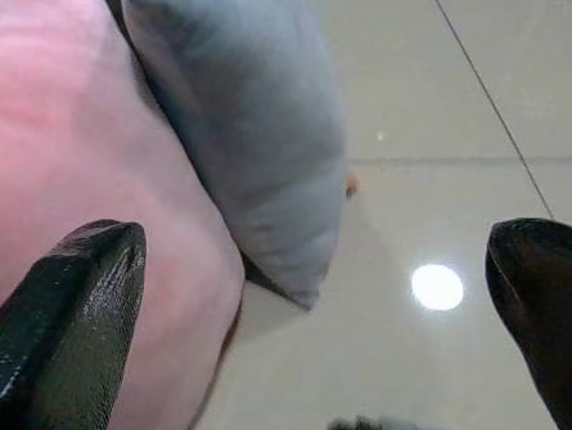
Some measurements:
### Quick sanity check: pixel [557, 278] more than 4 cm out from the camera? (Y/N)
Y.

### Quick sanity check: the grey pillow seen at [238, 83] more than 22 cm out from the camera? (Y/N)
Y.

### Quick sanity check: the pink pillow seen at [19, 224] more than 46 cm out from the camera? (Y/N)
N.

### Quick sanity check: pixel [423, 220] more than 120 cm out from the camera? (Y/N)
N.

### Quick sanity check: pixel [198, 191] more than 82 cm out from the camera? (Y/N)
N.

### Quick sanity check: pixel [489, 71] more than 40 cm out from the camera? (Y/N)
Y.

